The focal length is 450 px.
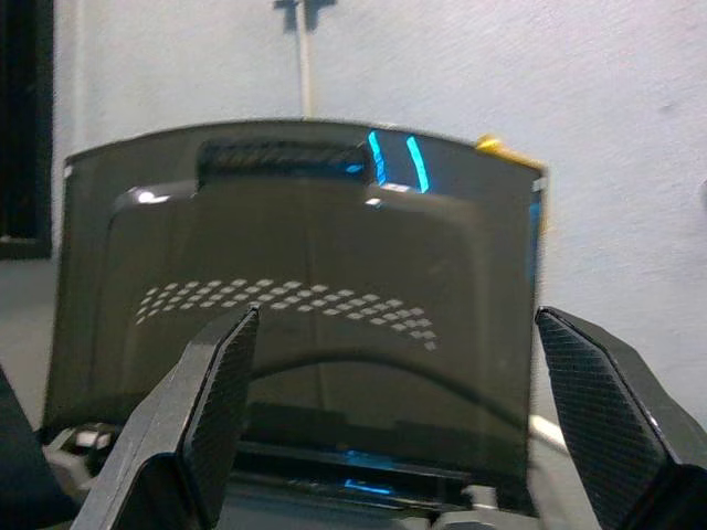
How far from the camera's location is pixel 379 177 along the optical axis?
344 millimetres

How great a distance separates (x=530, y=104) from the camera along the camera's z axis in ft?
1.616

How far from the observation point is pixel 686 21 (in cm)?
46.5

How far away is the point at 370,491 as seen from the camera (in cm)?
33.4

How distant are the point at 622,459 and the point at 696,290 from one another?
494 millimetres

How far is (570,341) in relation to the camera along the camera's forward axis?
0.096 meters

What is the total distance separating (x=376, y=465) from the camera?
1.126ft

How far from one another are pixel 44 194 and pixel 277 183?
37.3 centimetres

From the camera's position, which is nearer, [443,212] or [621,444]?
[621,444]

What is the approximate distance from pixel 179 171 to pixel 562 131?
39.8 centimetres

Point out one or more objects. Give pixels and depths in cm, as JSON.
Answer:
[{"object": "upright lid", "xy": [298, 298], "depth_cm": 36.2}]

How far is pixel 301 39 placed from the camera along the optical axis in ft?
1.744

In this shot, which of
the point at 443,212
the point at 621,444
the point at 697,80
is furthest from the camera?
the point at 697,80

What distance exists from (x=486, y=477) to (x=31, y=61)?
0.668 m

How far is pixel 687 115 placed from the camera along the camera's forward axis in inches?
18.29

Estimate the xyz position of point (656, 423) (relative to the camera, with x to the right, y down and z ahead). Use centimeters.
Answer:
(4.8, 2.6, 7.1)

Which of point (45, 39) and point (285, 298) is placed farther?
point (45, 39)

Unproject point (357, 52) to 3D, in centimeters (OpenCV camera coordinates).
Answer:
(0.4, -24.3, 52.2)
